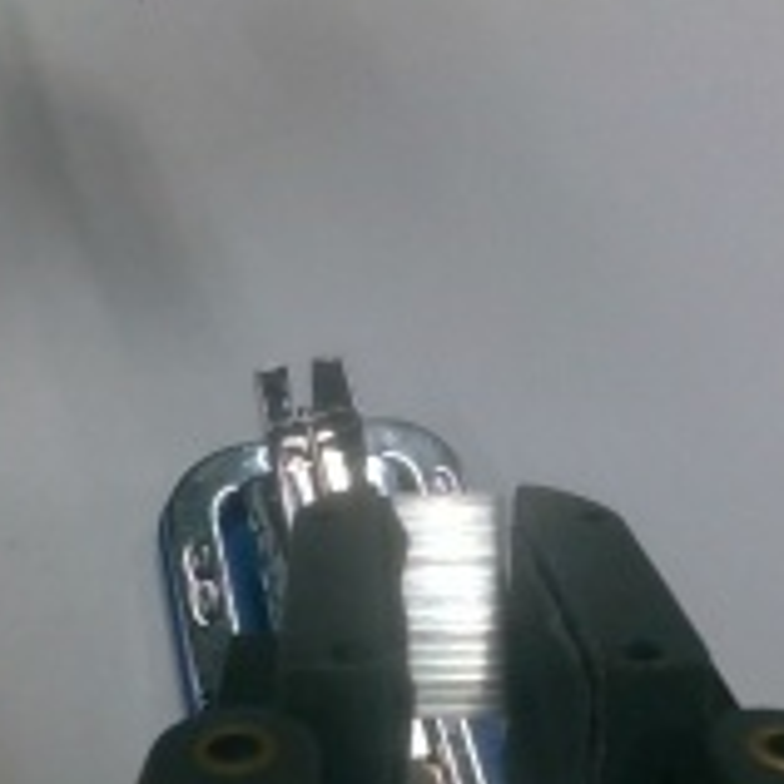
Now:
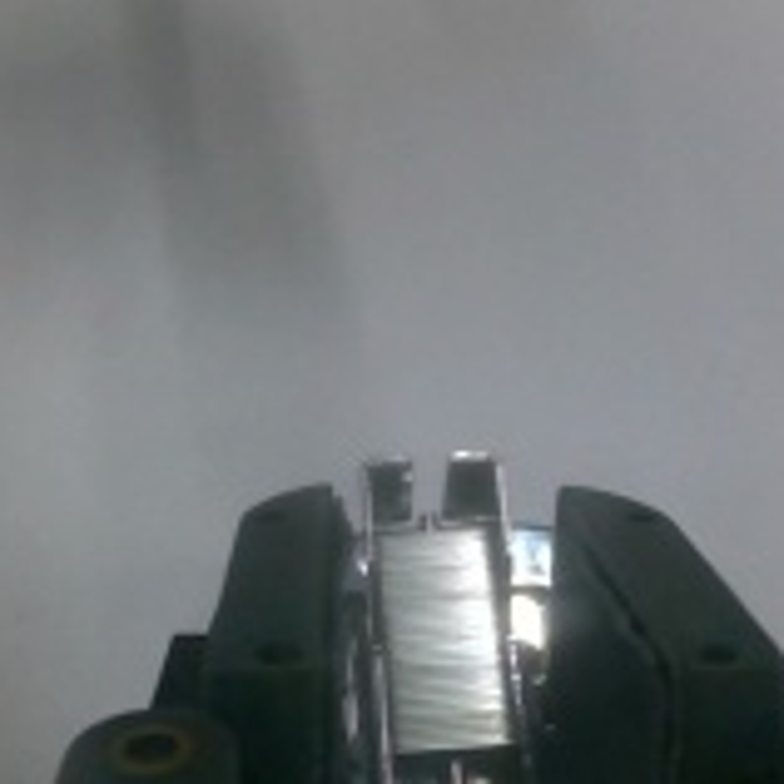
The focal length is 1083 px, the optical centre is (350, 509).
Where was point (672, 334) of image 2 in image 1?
[466, 308]
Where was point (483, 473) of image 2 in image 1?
[336, 374]
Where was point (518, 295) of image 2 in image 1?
[346, 290]
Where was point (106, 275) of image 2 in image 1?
[15, 306]
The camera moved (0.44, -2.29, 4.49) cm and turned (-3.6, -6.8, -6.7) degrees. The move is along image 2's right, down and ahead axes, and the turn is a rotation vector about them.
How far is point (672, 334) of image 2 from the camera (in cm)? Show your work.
In image 1: (466, 308)
Lens distortion: small
With the camera's turn undone = (466, 308) rotated by (3.6, 6.8, 6.7) degrees = (628, 255)
Parallax in y = 255 - 334 = -79 px
Pixels from centre = 255 - 509 = -254 px
Depth = (focal length · move down - pixels from centre · move ahead) / parallax = (1083 · (-2.29) - (-254) · 4.49) / (-79) = (-2480.07 - (-1140.46)) / (-79) = -1339.61 / (-79) = 17.0 cm
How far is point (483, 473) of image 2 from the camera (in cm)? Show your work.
In image 1: (336, 374)
Lens distortion: small
With the camera's turn undone = (336, 374) rotated by (3.6, 6.8, 6.7) degrees = (485, 310)
Parallax in y = 310 - 473 = -163 px
Pixels from centre = 310 - 509 = -199 px
Depth = (focal length · move down - pixels from centre · move ahead) / parallax = (1083 · (-2.29) - (-199) · 4.49) / (-163) = (-2480.07 - (-893.51)) / (-163) = -1586.56 / (-163) = 9.7 cm
